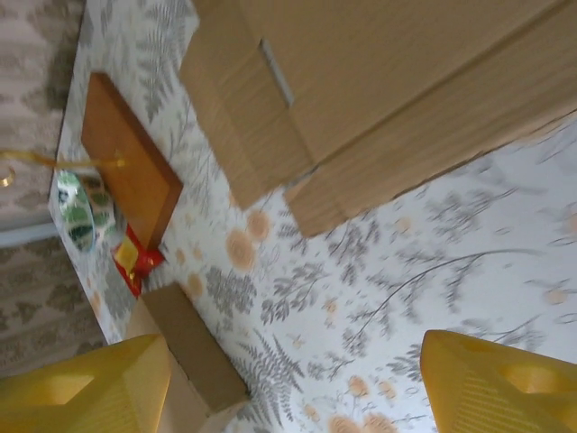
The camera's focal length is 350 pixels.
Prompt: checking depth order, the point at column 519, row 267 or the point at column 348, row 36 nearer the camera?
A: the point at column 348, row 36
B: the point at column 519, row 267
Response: B: the point at column 519, row 267

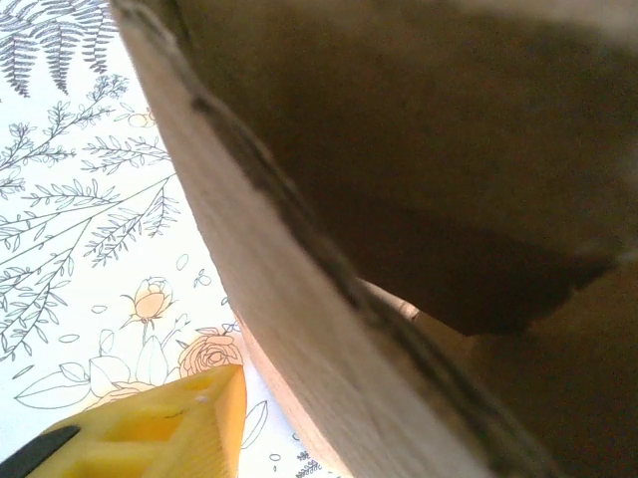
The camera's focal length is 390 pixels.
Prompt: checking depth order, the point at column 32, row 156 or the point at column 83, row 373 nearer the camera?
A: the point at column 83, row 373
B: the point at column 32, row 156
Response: A: the point at column 83, row 373

